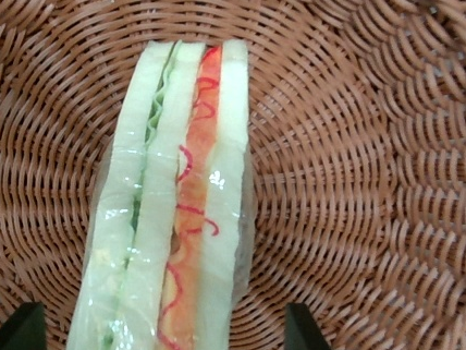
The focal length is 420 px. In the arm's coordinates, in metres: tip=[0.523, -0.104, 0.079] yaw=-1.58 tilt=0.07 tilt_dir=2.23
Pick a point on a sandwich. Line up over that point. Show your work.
Sandwich: at (175, 225)
Where the gripper would land: (168, 311)
Error right in the picture: about 0.006 m
Error up in the picture: about 0.041 m
Picture right, in the arm's axes = (cos(yaw), sin(yaw)) = (cos(-1.58), sin(-1.58)) = (-0.009, -1.000)
Picture up, in the arm's axes = (-sin(yaw), cos(yaw)) = (1.000, -0.009)
Move = error right * picture right + error up * picture up = 0.006 * (-0.009, -1.000) + 0.041 * (1.000, -0.009) = (0.041, -0.006) m
Goal = tip + move = (0.523, -0.104) + (0.041, -0.006) = (0.564, -0.110) m
Distance to move = sqrt(0.041^2 + (-0.006)^2) = 0.041 m
Lined up before the move (within 0.02 m)? 0.041 >= 0.02, so no
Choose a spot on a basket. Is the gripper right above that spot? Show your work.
Basket: at (382, 127)
Where the gripper would land: (168, 311)
Error right in the picture: about 0.101 m
Error up in the picture: about 0.065 m
Picture right, in the arm's axes = (cos(yaw), sin(yaw)) = (cos(-1.58), sin(-1.58)) = (-0.009, -1.000)
Picture up, in the arm's axes = (-sin(yaw), cos(yaw)) = (1.000, -0.009)
Move = error right * picture right + error up * picture up = 0.101 * (-0.009, -1.000) + 0.065 * (1.000, -0.009) = (0.064, -0.102) m
Goal = tip + move = (0.523, -0.104) + (0.064, -0.102) = (0.587, -0.206) m
Distance to move = sqrt(0.064^2 + (-0.102)^2) = 0.120 m
Lined up (within 0.02 m)? 0.120 >= 0.02, so no
